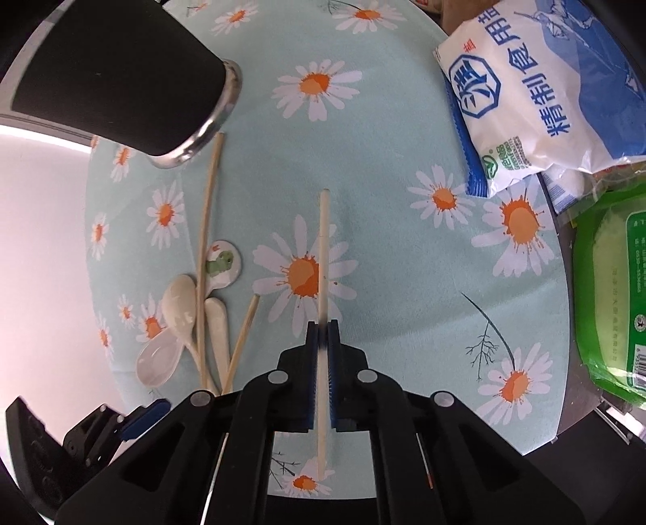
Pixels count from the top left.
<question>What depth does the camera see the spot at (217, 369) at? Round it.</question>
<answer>Approximately 0.17 meters.</answer>
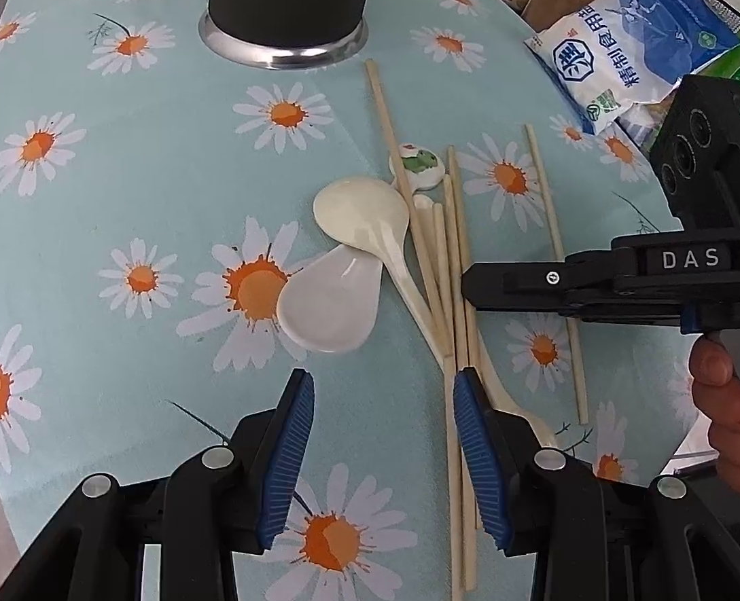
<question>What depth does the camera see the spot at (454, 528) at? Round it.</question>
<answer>Approximately 0.15 meters.</answer>
